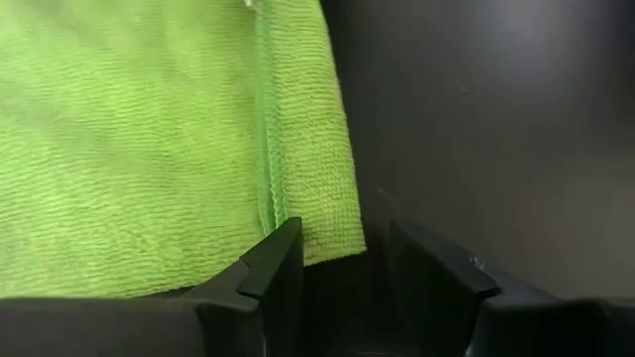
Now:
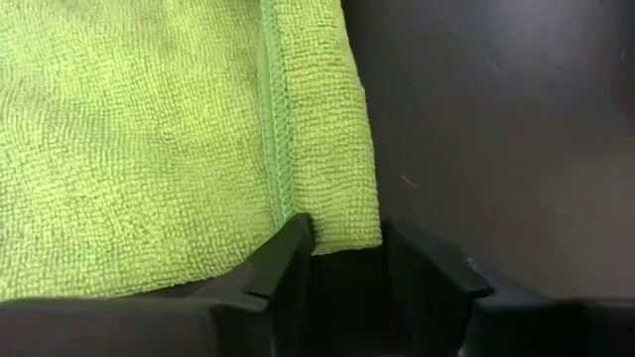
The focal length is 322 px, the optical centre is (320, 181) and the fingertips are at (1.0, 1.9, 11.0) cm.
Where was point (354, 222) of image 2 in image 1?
[343, 231]
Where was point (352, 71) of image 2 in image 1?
[336, 98]
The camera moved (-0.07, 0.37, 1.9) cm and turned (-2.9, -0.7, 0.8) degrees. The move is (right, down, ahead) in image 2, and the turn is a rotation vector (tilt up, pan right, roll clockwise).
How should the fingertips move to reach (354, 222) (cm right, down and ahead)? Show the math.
In image 1: (343, 231)
Lens distortion: small
With the camera's turn undone = (343, 231) rotated by (2.9, 0.7, -0.8) degrees = (347, 214)
Disparity in y = 214 − 222 = -8 px, too small to triangulate
Depth ≈ 10.4 cm
Right of the camera = (x − centre x) × depth ÷ focal length = (354 − 320) × 10.4 ÷ 322 = 1.1 cm
Down from the camera = (y − centre y) × depth ÷ focal length = (222 − 181) × 10.4 ÷ 322 = 1.3 cm
From the fingertips = (right, down, depth) − fingertips = (1.1, 1.3, 10.4) − (1.0, 1.9, 11.0) = (0.1, -0.6, -0.6) cm
Is that point where the fingertips would close? yes
